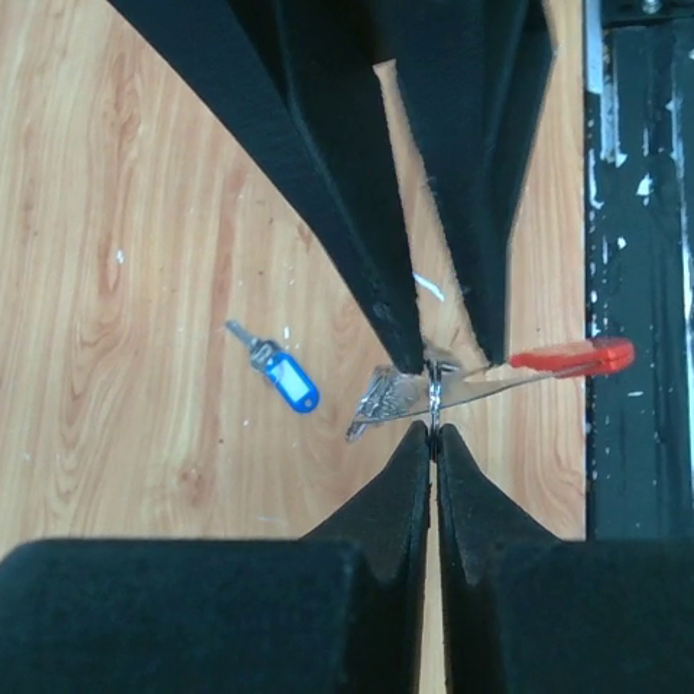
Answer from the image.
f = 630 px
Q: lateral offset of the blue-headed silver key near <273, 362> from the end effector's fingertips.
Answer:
118mm to the left
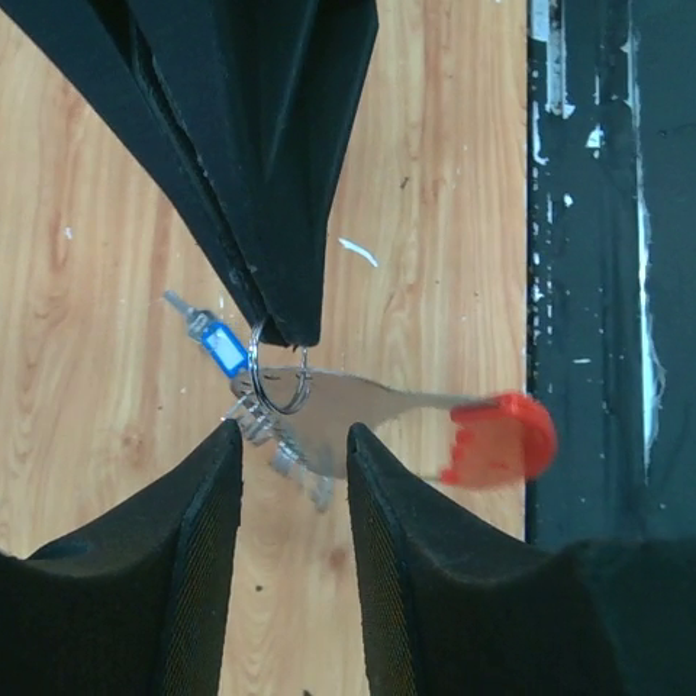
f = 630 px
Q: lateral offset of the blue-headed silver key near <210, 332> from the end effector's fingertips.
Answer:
62mm to the left
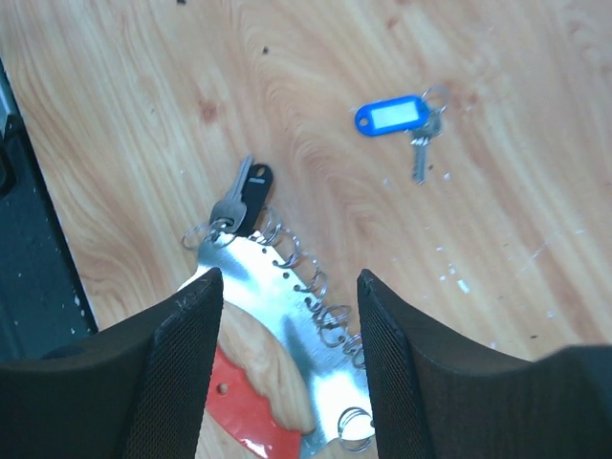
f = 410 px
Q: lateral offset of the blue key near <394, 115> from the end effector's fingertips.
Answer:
64mm to the right
